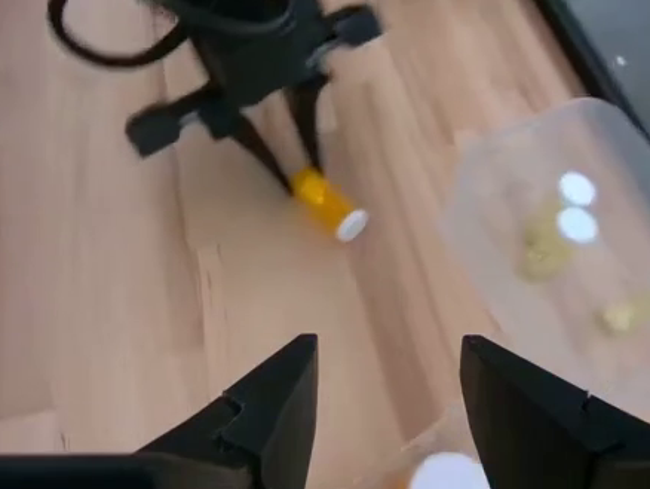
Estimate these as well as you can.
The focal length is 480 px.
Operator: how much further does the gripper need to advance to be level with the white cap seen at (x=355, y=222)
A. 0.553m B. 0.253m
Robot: B. 0.253m
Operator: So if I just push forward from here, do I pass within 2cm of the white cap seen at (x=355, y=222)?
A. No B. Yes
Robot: A. No
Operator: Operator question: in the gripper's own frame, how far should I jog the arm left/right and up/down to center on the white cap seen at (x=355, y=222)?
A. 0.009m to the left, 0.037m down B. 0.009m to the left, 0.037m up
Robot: A. 0.009m to the left, 0.037m down
